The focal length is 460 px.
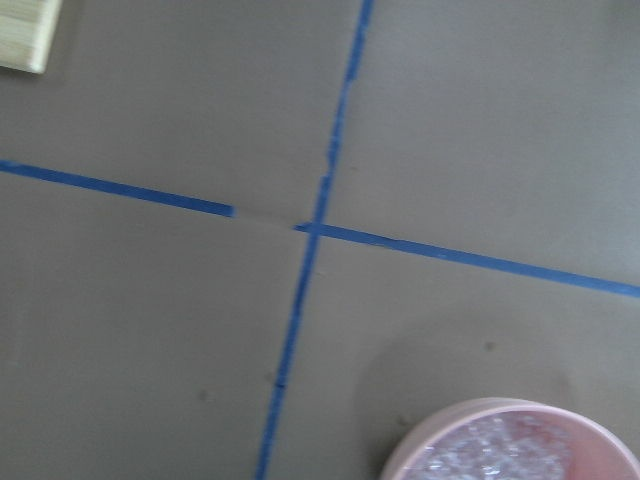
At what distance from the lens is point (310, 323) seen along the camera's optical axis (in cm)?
40.0

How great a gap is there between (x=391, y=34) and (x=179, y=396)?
36.3 cm

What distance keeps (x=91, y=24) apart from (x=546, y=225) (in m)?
0.431

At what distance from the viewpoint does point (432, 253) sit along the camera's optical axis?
40.5 cm

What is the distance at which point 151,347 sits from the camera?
0.395 meters

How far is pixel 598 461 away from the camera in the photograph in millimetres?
345

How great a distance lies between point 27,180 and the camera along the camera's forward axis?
1.279 ft

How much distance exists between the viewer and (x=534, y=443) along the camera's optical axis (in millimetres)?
365

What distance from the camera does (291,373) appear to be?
0.400 metres

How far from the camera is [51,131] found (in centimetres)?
39.1

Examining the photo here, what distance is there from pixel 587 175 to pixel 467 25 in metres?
0.170

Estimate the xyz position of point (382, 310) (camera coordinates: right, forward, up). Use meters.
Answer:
(0.053, 0.403, -0.063)

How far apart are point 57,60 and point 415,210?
13.05 inches

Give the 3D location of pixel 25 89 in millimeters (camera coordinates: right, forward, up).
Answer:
(-250, 390, 126)

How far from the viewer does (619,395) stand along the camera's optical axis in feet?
1.354

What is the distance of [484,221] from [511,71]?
0.135 meters

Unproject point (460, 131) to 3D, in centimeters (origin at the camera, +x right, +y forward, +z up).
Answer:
(12.2, 40.6, 9.4)
